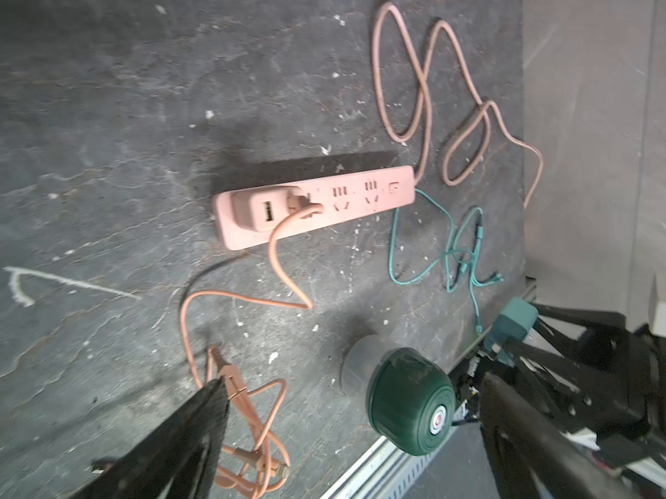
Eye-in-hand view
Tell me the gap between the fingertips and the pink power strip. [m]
0.212m

